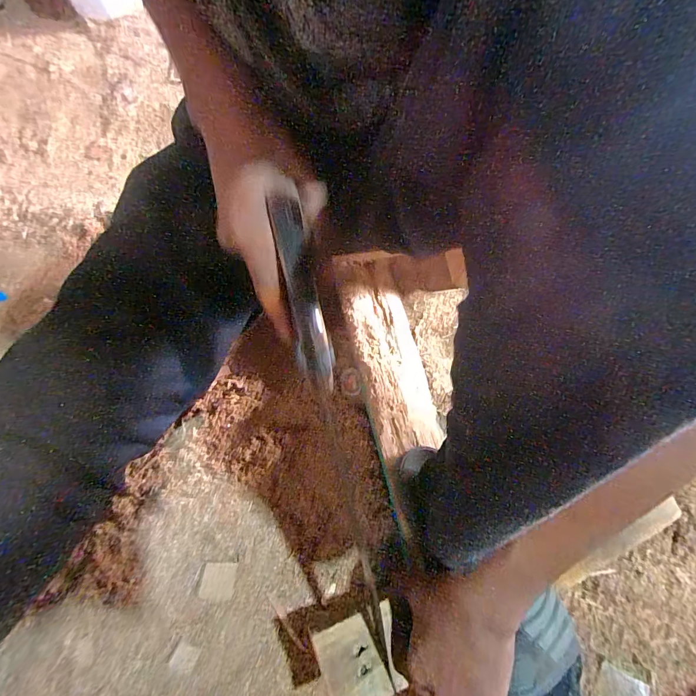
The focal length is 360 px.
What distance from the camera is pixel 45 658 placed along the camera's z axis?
40.0 centimetres

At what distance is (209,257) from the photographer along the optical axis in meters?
0.424

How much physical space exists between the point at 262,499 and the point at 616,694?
45.5cm

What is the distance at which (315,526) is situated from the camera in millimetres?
463

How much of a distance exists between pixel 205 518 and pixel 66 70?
1.021 m

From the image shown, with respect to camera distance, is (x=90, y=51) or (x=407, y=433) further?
(x=90, y=51)

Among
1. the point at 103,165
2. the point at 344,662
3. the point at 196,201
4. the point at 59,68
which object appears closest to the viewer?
the point at 344,662

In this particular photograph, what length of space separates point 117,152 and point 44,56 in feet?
1.206

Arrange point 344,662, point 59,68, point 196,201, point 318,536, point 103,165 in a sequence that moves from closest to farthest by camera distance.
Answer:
point 344,662 → point 196,201 → point 318,536 → point 103,165 → point 59,68

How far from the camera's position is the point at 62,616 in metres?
0.420

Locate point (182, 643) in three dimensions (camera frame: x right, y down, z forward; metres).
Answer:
(-0.189, 0.338, 0.411)

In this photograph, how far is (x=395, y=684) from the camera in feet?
1.014

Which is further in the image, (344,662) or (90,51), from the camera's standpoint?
(90,51)

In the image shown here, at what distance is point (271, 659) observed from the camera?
0.407 m

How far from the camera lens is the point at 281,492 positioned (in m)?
0.484

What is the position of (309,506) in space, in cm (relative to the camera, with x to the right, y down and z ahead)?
(-5.1, 20.9, 47.5)

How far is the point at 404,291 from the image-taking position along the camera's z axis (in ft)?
1.916

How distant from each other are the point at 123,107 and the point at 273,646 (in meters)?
1.013

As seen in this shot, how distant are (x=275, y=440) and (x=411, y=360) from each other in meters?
0.224

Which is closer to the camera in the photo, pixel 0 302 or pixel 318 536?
pixel 318 536

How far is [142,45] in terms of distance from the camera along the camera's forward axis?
32.84 inches

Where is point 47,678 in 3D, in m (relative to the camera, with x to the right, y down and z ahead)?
(-0.326, 0.359, 0.391)

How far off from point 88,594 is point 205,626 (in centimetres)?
14.9
